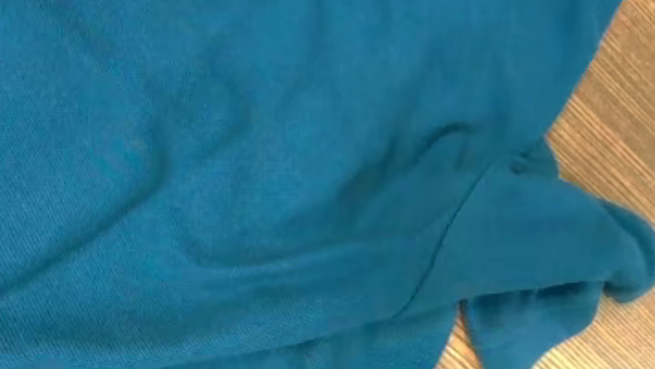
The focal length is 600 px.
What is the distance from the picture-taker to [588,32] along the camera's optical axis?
26.7cm

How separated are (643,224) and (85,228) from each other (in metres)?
0.226

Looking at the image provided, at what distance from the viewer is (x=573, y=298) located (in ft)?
0.819

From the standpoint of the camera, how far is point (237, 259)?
0.226 meters

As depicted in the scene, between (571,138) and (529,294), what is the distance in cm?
8.2

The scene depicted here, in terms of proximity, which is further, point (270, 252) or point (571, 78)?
point (571, 78)

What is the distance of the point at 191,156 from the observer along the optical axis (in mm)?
223

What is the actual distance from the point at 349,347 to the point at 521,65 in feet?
0.454

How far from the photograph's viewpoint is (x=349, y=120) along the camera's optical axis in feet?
0.768

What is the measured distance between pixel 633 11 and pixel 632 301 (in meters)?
0.147

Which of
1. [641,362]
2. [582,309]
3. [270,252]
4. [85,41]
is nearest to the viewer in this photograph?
[85,41]

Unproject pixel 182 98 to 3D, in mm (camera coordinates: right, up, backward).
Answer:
(-49, 30, -218)

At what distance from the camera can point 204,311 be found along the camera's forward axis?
0.710ft

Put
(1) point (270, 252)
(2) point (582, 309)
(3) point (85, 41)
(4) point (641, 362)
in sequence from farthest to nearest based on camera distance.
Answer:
(4) point (641, 362) → (2) point (582, 309) → (1) point (270, 252) → (3) point (85, 41)

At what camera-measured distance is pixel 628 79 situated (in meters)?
0.283

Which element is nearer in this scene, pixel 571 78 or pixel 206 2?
pixel 206 2

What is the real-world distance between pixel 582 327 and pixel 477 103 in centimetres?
11.7

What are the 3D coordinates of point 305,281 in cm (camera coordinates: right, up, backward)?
(-0.7, -3.5, -21.7)

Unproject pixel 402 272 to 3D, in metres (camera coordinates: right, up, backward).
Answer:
(0.028, -0.032, -0.214)

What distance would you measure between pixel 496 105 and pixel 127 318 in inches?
6.43

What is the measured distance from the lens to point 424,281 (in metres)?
0.213

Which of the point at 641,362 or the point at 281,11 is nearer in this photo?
the point at 281,11

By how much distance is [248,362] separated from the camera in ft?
0.757
